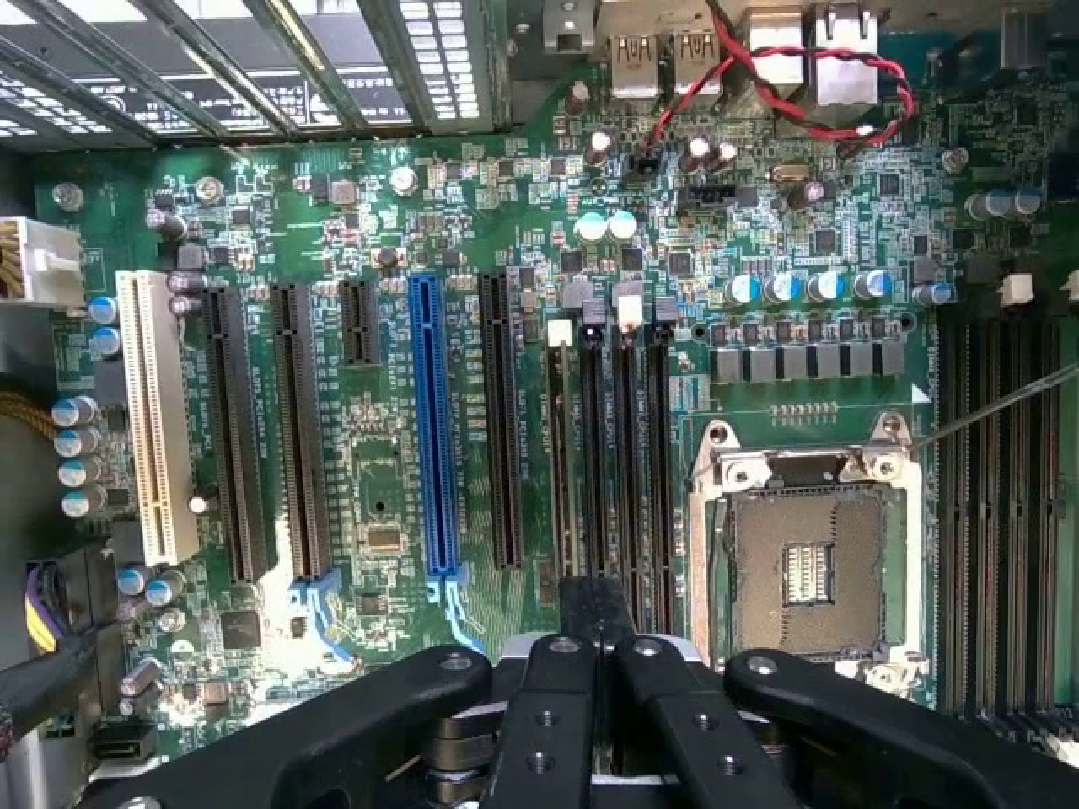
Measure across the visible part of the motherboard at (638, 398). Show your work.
Physical size ≈ 30.1 cm
Opposite edges: (67, 430), (1035, 376)
Size in pixels = √((1035 − 67)² + (430 − 376)²) = 970 px
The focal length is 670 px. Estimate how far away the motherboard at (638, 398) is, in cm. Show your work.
Depth = focal length × physical size / size in pixels = 670 × 30.1 / 970 = 20.8 cm
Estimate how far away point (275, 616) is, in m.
0.212
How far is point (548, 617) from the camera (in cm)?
21.4
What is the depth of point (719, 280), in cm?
20.7
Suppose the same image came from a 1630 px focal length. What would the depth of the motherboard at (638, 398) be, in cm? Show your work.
Depth = focal length × physical size / size in pixels = 1630 × 30.1 / 970 = 50.6 cm
